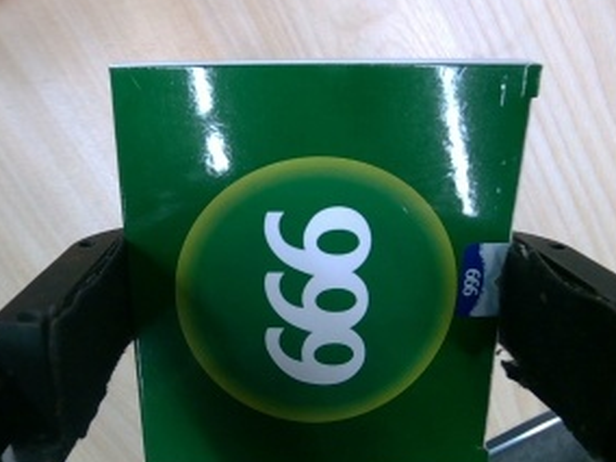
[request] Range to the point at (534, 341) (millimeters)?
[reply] 86 millimeters
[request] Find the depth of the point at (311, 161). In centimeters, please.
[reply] 8.4 centimeters
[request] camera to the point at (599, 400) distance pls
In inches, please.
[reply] 2.8 inches
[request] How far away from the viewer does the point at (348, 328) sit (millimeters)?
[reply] 92 millimeters
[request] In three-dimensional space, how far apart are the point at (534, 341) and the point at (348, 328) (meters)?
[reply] 0.033 meters
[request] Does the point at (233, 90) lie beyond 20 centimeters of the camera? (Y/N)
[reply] N
